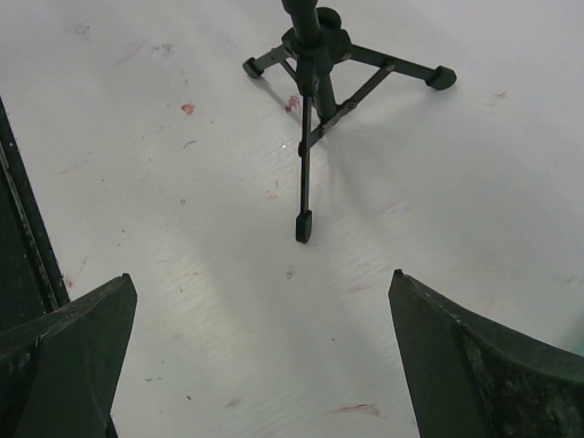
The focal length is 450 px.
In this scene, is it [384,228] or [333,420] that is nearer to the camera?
[333,420]

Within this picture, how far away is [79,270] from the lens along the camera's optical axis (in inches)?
14.03

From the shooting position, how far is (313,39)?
0.256 meters

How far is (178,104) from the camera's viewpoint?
15.34 inches

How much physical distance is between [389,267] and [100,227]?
0.768 feet

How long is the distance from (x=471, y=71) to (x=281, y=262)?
201 mm

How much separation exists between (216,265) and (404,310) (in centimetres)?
21.7

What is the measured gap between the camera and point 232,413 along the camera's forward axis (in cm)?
29.4

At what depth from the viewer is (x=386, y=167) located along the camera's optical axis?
32.8cm

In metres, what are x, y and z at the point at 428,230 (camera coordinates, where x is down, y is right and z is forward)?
(0.008, 0.092, 0.306)

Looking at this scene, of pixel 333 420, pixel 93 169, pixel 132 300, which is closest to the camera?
pixel 132 300

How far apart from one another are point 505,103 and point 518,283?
130 mm

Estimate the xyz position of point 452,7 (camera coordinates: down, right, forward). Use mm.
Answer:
(-169, 127, 362)

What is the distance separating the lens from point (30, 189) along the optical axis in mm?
401

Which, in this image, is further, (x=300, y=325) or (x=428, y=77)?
(x=428, y=77)

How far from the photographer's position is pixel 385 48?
1.189 feet

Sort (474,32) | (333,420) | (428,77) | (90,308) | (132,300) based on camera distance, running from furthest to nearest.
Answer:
(474,32), (428,77), (333,420), (132,300), (90,308)

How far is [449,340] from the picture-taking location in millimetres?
98

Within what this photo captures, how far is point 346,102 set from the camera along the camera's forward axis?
0.335 m

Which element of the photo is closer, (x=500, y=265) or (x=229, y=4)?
(x=500, y=265)

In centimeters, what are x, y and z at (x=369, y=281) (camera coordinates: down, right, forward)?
(4.2, 5.2, 30.3)

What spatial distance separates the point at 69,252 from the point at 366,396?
26.0 cm

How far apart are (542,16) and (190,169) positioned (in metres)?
0.294
